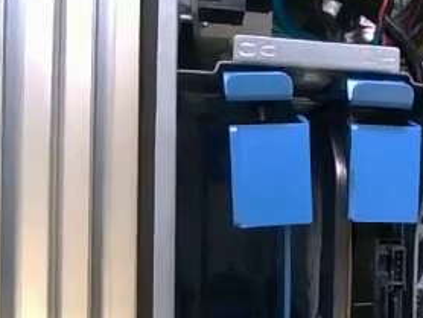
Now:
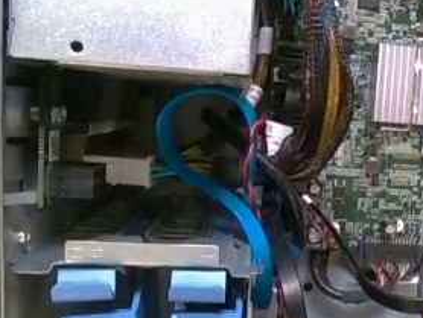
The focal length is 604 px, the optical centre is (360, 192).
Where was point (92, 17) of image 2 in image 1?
out of view
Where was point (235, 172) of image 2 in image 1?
hidden
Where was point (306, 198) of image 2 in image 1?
hidden
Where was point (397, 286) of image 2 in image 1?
out of view
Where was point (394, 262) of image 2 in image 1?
out of view
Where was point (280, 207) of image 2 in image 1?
hidden
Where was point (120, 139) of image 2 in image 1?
hidden
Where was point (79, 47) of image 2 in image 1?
out of view
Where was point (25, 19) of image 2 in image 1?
out of view
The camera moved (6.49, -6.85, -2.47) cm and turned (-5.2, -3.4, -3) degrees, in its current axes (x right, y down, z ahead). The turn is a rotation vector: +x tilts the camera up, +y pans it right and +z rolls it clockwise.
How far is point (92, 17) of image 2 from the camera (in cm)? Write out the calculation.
Match in image 1: out of view, so can't triangulate
Estimated depth ≈ 15.7 cm
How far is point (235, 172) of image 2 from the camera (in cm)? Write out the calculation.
Match in image 1: hidden, so can't triangulate
Estimated depth ≈ 25.5 cm
